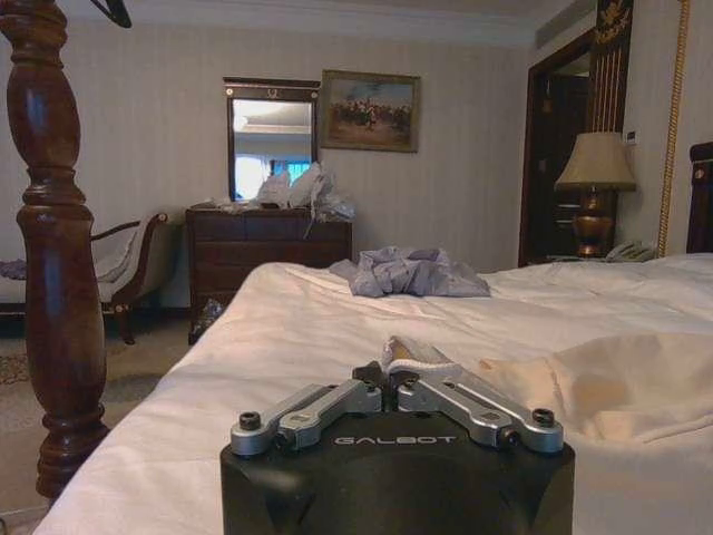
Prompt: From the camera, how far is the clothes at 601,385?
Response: Approximately 1.2 ft

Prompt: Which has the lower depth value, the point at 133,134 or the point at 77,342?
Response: The point at 77,342

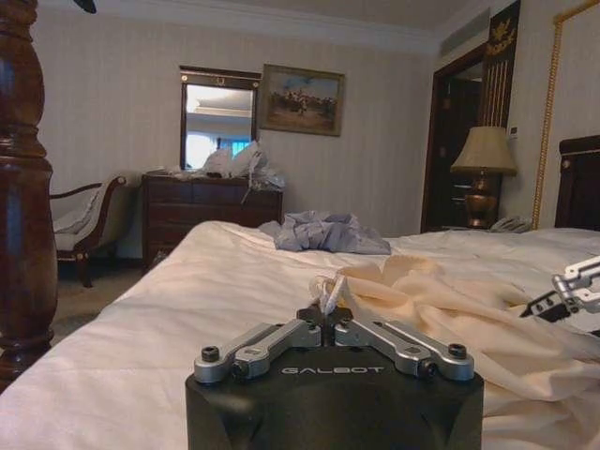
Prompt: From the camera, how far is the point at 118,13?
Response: Approximately 10.3 ft

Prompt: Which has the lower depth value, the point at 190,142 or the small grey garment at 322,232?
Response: The small grey garment at 322,232

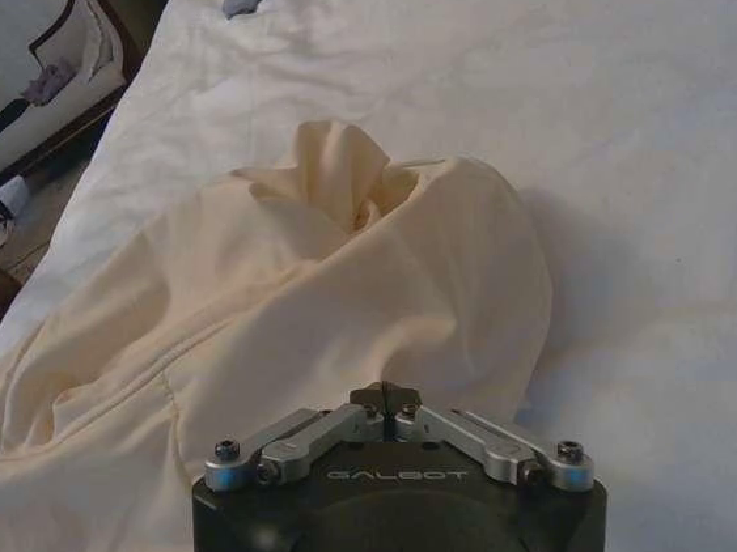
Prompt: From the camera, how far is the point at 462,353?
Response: Approximately 0.8 ft

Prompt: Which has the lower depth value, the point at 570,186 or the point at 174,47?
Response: The point at 570,186

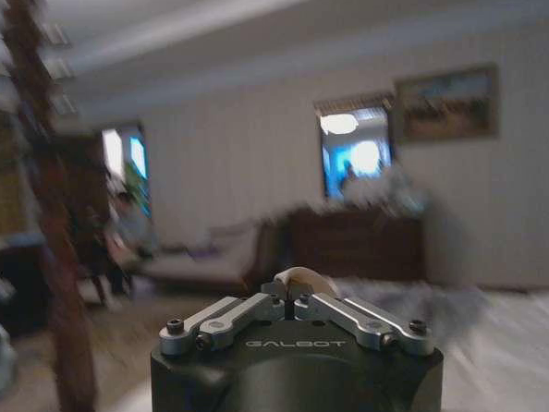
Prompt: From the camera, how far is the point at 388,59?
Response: Approximately 10.6 ft

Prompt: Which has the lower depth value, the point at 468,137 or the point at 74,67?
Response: The point at 468,137

